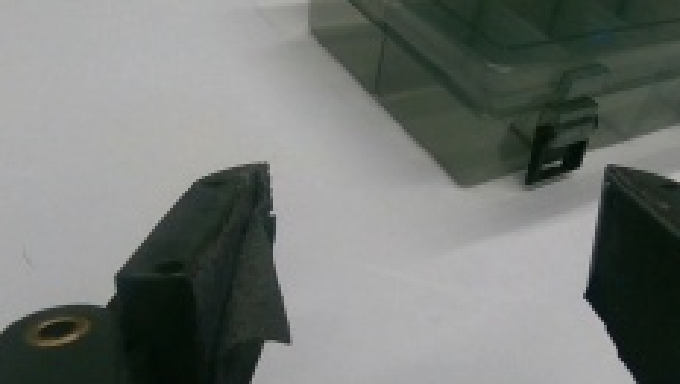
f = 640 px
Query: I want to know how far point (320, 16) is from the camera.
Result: 0.297m.
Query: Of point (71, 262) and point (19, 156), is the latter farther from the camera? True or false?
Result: True.
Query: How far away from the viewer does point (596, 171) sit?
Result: 0.255m.
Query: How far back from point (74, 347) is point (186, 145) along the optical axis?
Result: 0.163m.
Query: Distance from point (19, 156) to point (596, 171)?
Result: 0.212m.
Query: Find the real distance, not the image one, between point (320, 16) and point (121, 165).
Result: 0.121m.
